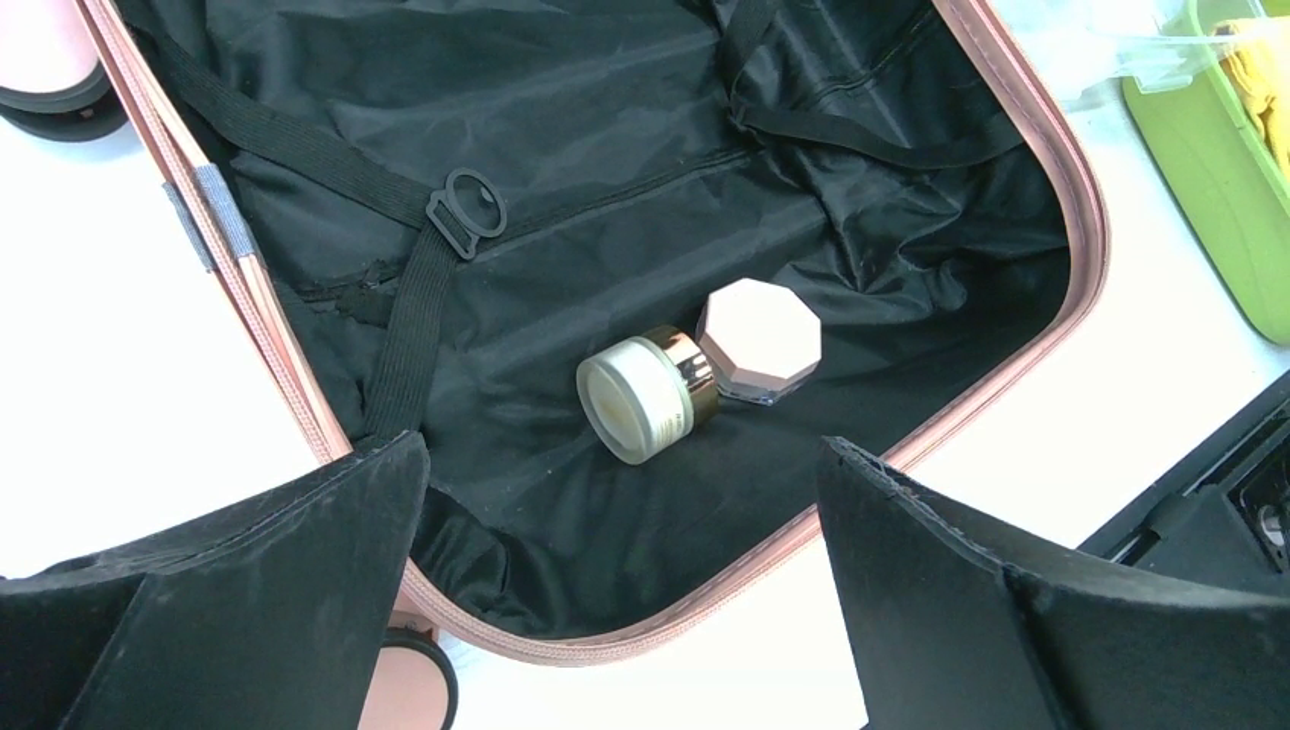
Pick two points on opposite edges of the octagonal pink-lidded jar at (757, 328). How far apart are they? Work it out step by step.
Real size ≈ 6.8 cm
Edges: (735, 283), (788, 392)
Size in the image = √((788 − 735)² + (392 − 283)²) = 121 px
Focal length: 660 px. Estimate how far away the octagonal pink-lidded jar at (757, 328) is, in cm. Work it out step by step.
Depth = focal length × real size ÷ size in the image = 660 × 6.8 ÷ 121 = 37.1 cm
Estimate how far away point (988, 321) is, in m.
0.386
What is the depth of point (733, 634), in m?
0.342
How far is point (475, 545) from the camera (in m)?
0.240
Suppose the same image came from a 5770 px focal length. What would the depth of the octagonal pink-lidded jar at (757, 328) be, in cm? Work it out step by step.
Depth = focal length × real size ÷ size in the image = 5770 × 6.8 ÷ 121 = 324.3 cm
